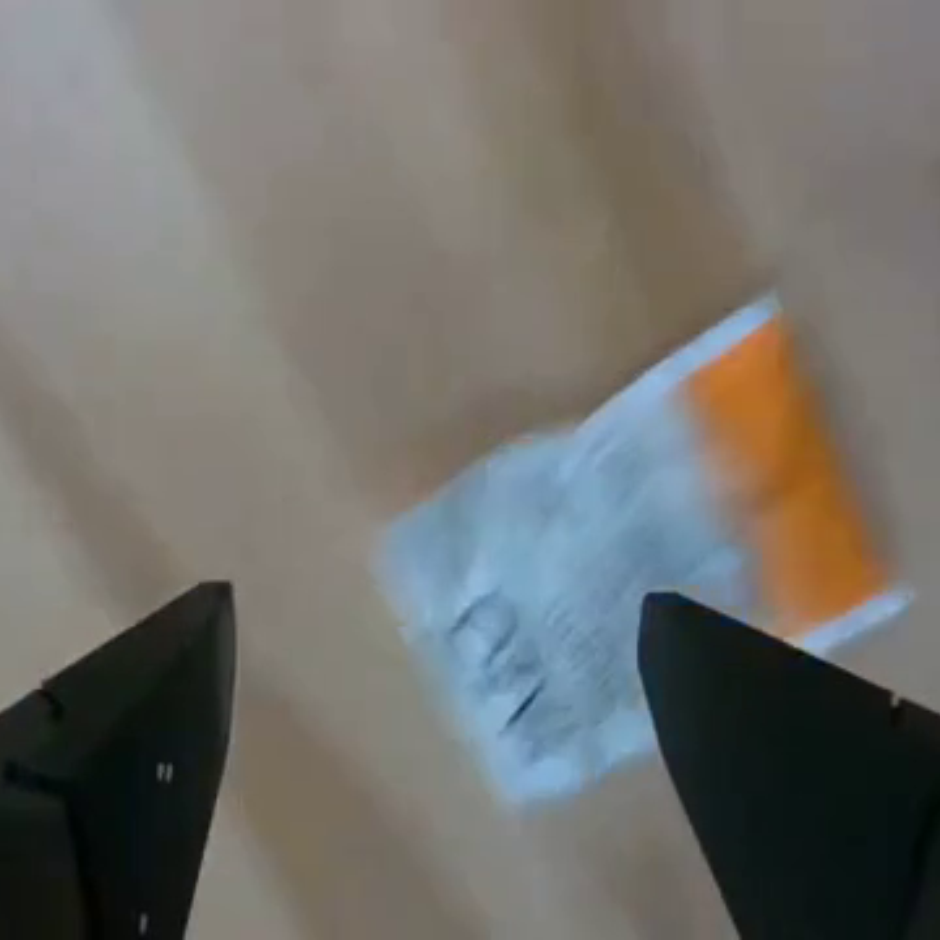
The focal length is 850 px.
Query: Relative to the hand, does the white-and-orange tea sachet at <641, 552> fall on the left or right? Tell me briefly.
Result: For the white-and-orange tea sachet at <641, 552>, it's right.
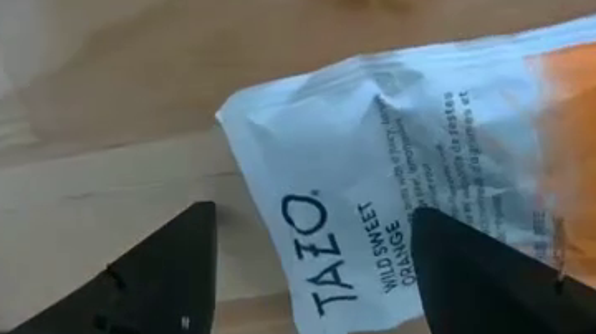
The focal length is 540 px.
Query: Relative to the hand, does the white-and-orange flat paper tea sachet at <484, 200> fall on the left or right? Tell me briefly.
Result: For the white-and-orange flat paper tea sachet at <484, 200>, it's right.
